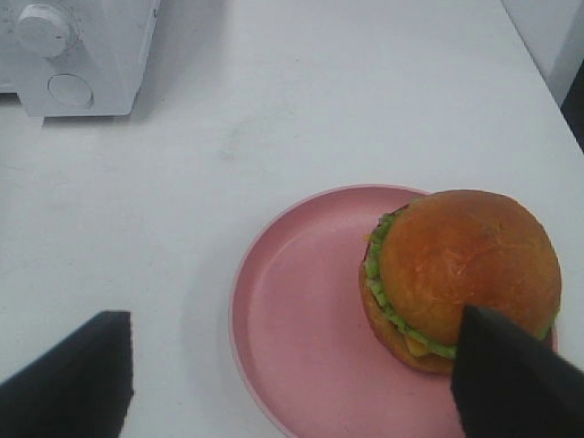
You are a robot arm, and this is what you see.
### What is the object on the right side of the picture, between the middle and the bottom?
It is a burger with a shiny brown bun and some green showing at its edge.

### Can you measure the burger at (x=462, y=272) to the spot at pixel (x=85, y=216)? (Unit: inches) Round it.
12

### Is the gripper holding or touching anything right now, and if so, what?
Nothing that can be seen.

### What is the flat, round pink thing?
It is a pink plate.

